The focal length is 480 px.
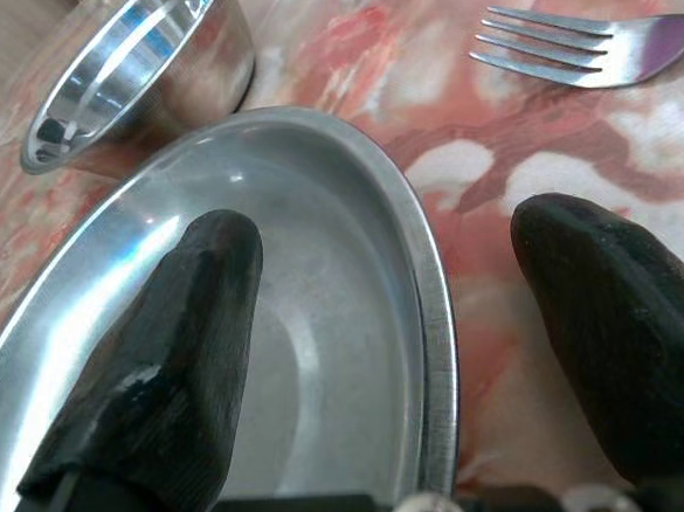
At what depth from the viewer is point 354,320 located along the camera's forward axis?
0.127 metres

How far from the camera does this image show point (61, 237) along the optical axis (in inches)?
10.66

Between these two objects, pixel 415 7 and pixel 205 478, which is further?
pixel 415 7

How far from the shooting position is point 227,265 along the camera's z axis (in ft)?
0.253

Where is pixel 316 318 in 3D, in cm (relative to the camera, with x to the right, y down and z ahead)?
(-0.7, 1.8, 13.5)

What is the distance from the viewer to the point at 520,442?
9.0 cm

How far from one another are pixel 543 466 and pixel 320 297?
0.236 ft

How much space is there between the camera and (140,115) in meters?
0.189

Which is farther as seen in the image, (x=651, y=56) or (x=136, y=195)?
(x=136, y=195)

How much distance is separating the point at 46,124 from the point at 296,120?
196 millimetres

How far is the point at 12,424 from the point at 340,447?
5.44 inches

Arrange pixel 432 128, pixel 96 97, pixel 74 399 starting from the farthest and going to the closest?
pixel 96 97, pixel 432 128, pixel 74 399

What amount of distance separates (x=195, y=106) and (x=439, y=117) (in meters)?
0.114

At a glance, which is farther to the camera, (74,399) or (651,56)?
(651,56)

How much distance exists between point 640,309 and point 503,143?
80 millimetres

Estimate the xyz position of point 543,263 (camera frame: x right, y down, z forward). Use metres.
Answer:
(0.038, 0.001, 0.089)

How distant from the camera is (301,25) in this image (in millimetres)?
241

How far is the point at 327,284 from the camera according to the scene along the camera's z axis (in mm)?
138

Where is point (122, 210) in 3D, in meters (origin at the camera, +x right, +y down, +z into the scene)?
(-0.088, -0.018, 0.189)

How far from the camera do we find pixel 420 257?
0.090 m

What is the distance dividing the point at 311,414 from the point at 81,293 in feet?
0.409

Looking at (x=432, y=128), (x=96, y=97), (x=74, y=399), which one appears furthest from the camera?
(x=96, y=97)

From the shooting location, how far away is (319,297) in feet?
0.451
